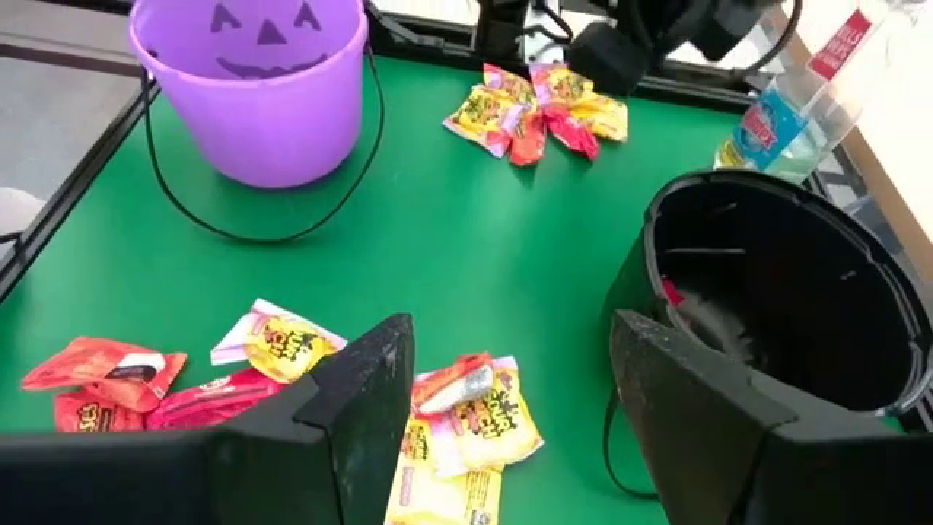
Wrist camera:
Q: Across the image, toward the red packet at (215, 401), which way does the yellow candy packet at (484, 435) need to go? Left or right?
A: Left.
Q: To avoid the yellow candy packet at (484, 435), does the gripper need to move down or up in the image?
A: Up.
